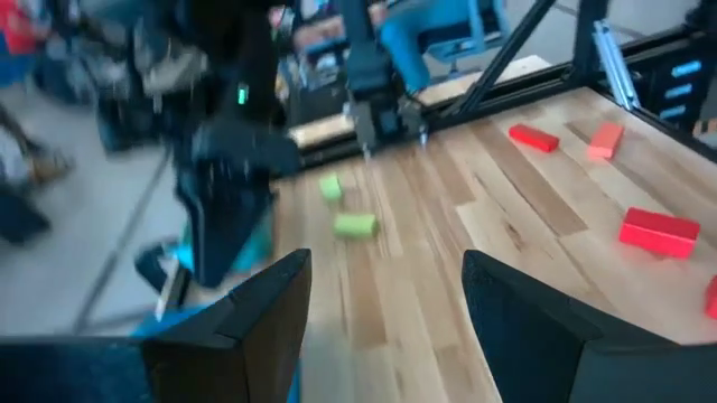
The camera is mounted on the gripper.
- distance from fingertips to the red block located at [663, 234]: 397 millimetres
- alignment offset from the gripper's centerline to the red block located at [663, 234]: right 300 millimetres / down 99 millimetres
